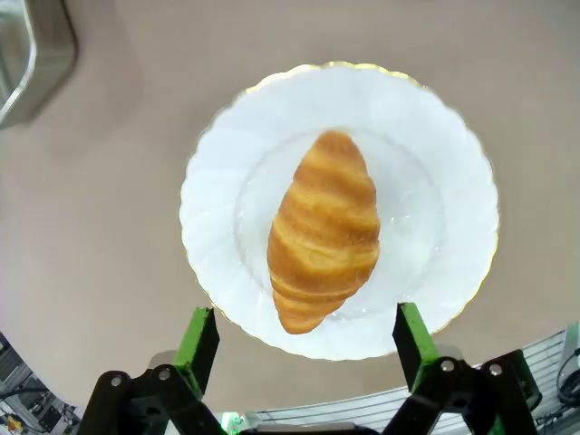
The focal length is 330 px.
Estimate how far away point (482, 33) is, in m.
0.156
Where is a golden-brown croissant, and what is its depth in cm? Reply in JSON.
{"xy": [325, 231], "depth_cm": 17.8}
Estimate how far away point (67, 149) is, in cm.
23.0
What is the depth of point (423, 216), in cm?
20.2
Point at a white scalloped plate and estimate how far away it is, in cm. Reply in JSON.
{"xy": [426, 181], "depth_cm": 19.2}
